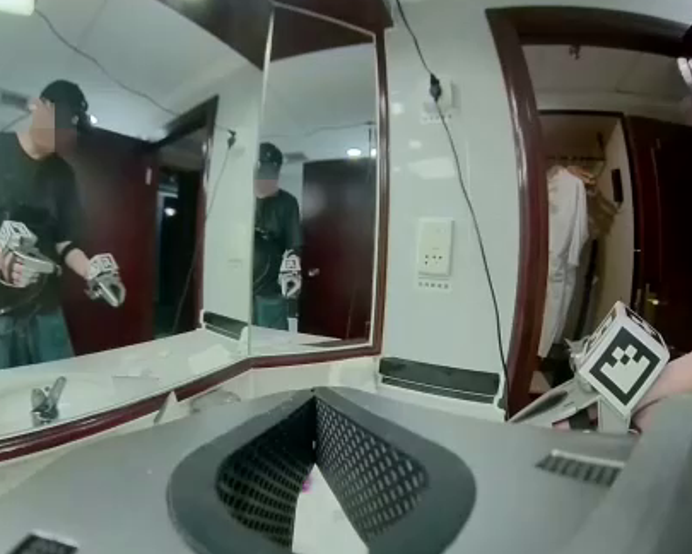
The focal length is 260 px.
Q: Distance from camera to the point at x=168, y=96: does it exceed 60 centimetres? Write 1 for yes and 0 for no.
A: 1
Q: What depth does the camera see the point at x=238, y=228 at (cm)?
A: Its depth is about 97.3 centimetres.
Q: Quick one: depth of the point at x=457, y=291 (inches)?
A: Roughly 26.7 inches from the viewpoint.
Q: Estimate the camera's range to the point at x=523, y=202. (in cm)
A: The depth is 58.6 centimetres.
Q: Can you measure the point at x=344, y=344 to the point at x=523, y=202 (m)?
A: My estimate is 0.616 metres.
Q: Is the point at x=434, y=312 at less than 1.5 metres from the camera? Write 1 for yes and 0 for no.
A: 1
